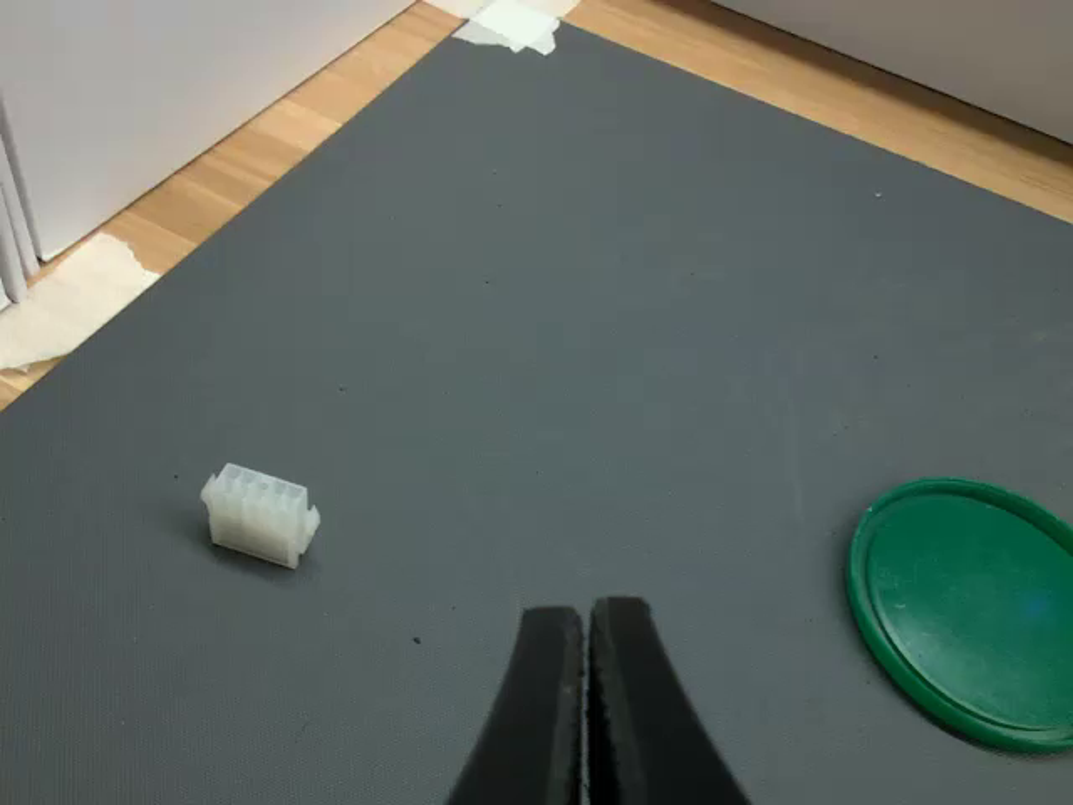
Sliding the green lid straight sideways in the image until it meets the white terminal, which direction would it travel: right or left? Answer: left
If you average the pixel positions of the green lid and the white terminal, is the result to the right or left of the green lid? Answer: left
